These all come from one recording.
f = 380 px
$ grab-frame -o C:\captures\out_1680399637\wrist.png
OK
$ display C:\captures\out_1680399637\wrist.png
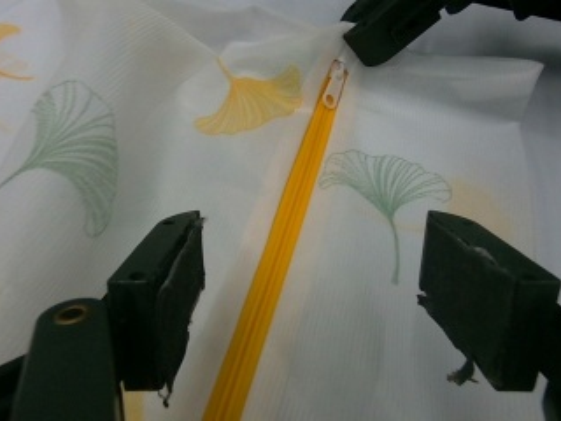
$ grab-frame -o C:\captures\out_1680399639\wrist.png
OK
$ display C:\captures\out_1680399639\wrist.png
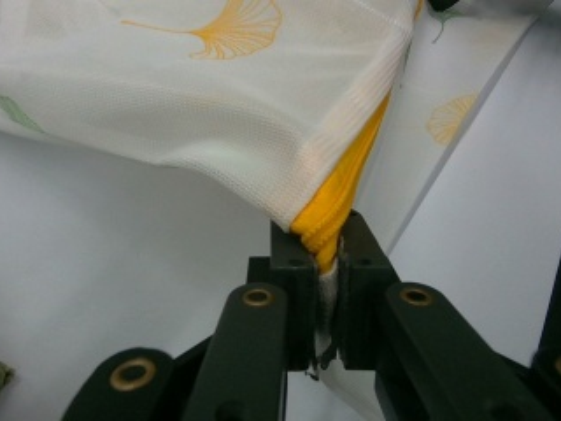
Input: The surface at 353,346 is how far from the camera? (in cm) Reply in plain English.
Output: The surface at 353,346 sits 7.9 centimetres from the camera.
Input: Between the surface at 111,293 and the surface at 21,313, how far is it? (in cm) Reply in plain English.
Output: From the surface at 21,313 to the surface at 111,293 it is 3.5 centimetres.
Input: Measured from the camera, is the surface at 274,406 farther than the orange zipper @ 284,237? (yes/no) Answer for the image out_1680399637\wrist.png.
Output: no
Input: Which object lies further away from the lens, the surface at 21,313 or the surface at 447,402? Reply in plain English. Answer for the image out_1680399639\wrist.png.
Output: Ranking the surface at 21,313 and the surface at 447,402 by depth, the farther comes out as the surface at 21,313.
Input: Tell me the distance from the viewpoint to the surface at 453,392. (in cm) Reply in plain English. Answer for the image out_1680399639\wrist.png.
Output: The camera's distance to the surface at 453,392 comes out to 4.8 centimetres.
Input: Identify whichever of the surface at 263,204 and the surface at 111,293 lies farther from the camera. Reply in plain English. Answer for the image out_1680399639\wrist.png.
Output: Comparing the surface at 111,293 and the surface at 263,204, the more distant object is the surface at 111,293.
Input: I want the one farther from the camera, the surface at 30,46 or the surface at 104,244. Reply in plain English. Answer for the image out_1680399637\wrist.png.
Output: Of the pair the surface at 30,46 and the surface at 104,244, the one farther out is the surface at 30,46.
